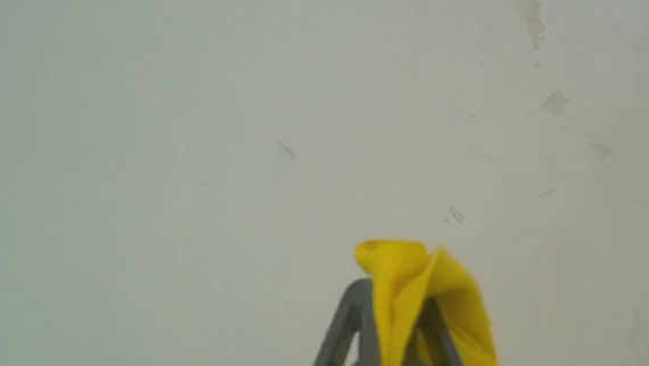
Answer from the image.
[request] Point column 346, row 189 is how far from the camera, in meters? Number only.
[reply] 0.380
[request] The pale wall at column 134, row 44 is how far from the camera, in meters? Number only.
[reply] 0.371
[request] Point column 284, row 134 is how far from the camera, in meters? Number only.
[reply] 0.375
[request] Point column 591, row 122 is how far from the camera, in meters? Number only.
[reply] 0.373
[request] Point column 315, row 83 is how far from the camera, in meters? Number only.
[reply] 0.370
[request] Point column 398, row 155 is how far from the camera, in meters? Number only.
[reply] 0.381
